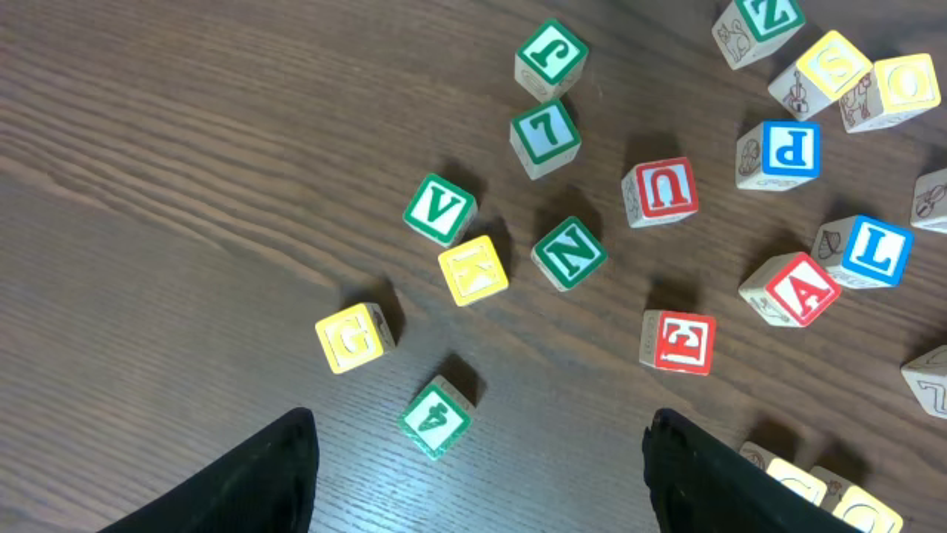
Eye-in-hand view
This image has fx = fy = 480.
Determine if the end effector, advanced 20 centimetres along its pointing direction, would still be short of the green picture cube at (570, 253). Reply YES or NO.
NO

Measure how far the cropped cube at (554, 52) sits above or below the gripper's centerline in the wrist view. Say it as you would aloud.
Six centimetres up

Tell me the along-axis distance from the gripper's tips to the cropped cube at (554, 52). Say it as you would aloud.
Twenty-two centimetres

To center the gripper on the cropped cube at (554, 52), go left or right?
Right

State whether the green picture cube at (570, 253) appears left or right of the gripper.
Right

